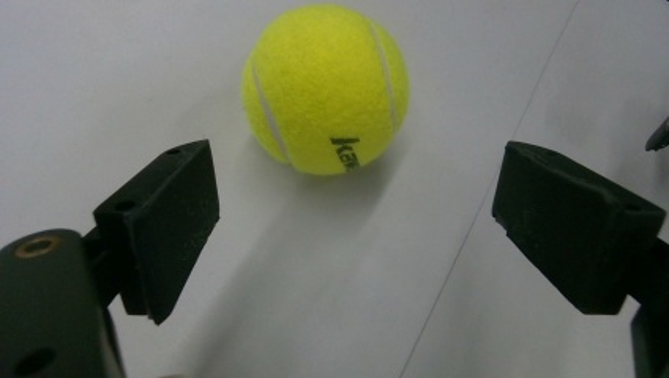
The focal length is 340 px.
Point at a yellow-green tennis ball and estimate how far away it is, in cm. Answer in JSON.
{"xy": [325, 81], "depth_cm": 11.2}
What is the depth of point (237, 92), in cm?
17.7
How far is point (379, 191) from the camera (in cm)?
16.1
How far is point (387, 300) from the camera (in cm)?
13.8
